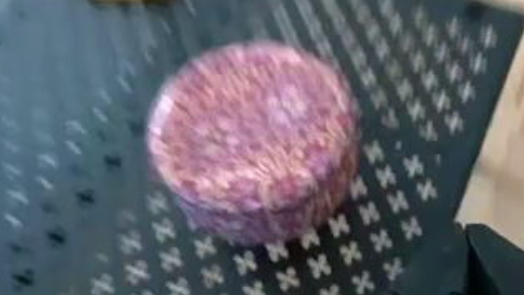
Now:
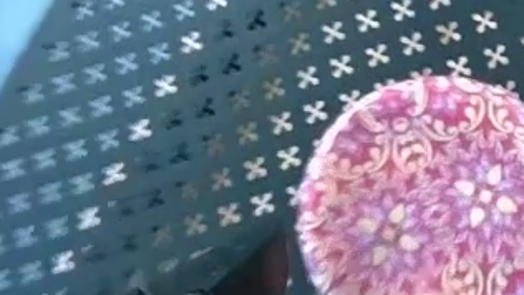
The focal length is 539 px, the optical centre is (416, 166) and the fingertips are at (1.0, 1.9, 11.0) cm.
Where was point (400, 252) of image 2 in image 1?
[225, 146]
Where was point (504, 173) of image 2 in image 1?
[298, 88]
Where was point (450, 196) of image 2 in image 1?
[262, 108]
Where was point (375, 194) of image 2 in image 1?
[208, 114]
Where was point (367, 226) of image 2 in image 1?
[201, 132]
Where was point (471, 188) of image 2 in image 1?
[276, 101]
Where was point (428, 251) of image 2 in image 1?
[246, 143]
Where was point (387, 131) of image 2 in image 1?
[217, 76]
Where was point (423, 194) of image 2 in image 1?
[243, 110]
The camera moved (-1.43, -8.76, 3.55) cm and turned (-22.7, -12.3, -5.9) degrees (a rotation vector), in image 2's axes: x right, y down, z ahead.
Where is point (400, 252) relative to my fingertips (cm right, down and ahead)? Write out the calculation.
Match in image 1: (225, 146)
Lens distortion: small
With the camera's turn undone = (225, 146) rotated by (22.7, 12.3, 5.9) degrees = (351, -92)
Disparity in y = -92 - 252 = -344 px
Pixels from centre = -92 - 166 = -258 px
Depth = (focal length * move down - pixels from centre * move ahead) / disparity = (539 * (-8.76) - (-258) * 3.55) / (-344) = (-4721.64 - (-915.9)) / (-344) = -3805.74 / (-344) = 11.1 cm
Right of the camera = (x - centre x) * depth / focal length = (400 - 416) * 11.1 / 539 = -0.3 cm
Down from the camera = (y - centre y) * depth / focal length = (252 - 166) * 11.1 / 539 = 1.8 cm
Offset = (right, down, depth) - fingertips = (-0.3, 1.8, 11.1) - (1.0, 1.9, 11.0) = (-1.3, -0.1, 0.1) cm
Between the fingers? yes
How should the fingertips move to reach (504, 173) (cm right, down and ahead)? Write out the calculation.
Match in image 1: (298, 88)
Lens distortion: small
With the camera's turn undone = (298, 88) rotated by (22.7, 12.3, 5.9) degrees = (430, -160)
Disparity in y = -160 - 173 = -333 px
Pixels from centre = -160 - 166 = -326 px
Depth = (focal length * move down - pixels from centre * move ahead) / disparity = (539 * (-8.76) - (-326) * 3.55) / (-333) = (-4721.64 - (-1157.3)) / (-333) = -3564.34 / (-333) = 10.7 cm
Right of the camera = (x - centre x) * depth / focal length = (504 - 416) * 10.7 / 539 = 1.7 cm
Down from the camera = (y - centre y) * depth / focal length = (173 - 166) * 10.7 / 539 = 0.1 cm
Offset = (right, down, depth) - fingertips = (1.7, 0.1, 10.7) - (1.0, 1.9, 11.0) = (0.7, -1.8, -0.3) cm
Between the fingers? maybe
